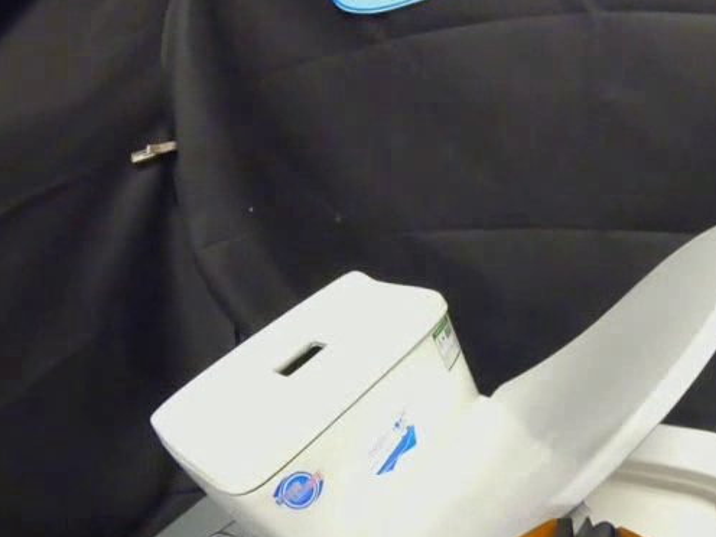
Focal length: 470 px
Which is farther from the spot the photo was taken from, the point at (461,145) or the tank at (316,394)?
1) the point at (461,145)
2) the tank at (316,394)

1

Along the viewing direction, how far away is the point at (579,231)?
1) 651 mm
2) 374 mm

1

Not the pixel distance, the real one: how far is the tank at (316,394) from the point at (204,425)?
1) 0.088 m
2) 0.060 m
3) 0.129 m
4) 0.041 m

3

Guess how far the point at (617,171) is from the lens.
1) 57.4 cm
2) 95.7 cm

1

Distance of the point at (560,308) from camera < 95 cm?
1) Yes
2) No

1

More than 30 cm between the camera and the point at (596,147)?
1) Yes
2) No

1

